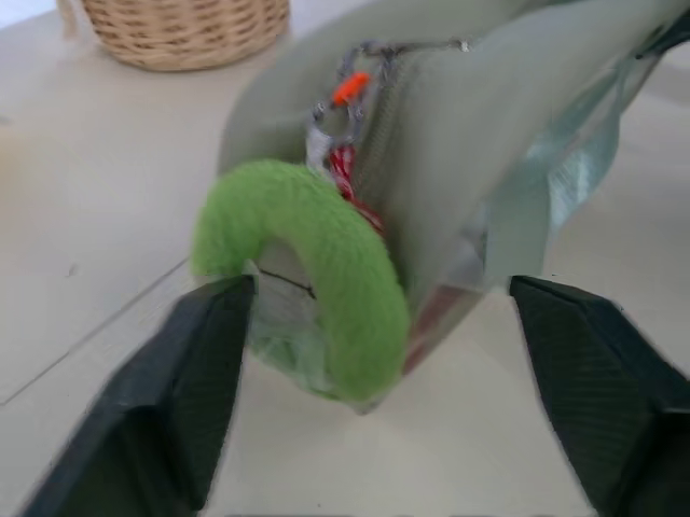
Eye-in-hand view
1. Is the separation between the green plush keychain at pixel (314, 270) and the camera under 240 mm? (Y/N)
Y.
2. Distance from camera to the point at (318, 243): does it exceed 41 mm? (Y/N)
Y.
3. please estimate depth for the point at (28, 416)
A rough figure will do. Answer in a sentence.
Relative to the camera, the point at (28, 416) sits at a depth of 192 mm.
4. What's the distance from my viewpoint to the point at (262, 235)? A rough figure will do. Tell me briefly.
The point at (262, 235) is at a depth of 99 mm.
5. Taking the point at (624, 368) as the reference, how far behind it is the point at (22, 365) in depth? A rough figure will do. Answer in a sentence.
Compared with the point at (624, 368), the point at (22, 365) is farther from the lens by 142 mm.
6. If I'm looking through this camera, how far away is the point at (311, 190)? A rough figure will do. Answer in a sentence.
As far as I can tell, the point at (311, 190) is 96 mm from the camera.
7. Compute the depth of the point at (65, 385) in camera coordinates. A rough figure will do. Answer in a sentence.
The camera is separated from the point at (65, 385) by 201 mm.
